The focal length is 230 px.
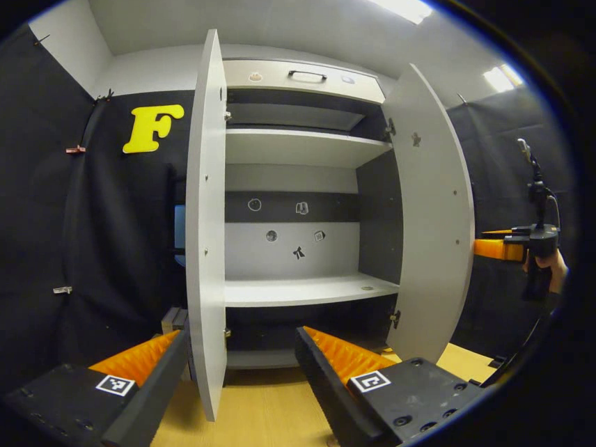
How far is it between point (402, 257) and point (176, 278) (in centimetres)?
85.1

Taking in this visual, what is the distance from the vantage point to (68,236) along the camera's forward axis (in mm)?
559

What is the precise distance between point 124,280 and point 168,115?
91.9 cm

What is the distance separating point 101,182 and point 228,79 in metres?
0.73

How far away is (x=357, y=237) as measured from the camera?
83.6 centimetres

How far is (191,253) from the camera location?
19.4 centimetres

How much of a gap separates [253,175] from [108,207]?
2.097 feet

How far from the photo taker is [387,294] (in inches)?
24.23

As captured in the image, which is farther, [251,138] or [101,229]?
[101,229]

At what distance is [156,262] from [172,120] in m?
0.77

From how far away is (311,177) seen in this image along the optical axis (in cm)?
80.4

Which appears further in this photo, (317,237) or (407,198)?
(317,237)

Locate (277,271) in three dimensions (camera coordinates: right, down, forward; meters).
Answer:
(-0.067, 0.192, 0.762)

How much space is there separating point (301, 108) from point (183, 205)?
64.0cm

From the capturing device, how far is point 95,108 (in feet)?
2.05

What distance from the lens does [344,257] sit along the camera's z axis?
2.700 ft

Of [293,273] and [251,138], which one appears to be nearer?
[251,138]

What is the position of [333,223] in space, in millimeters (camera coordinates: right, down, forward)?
(133, -2, 812)

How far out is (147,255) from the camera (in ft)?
2.51

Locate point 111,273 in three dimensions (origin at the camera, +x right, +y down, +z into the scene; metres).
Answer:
(-0.792, 0.258, 0.694)

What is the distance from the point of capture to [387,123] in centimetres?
57.8
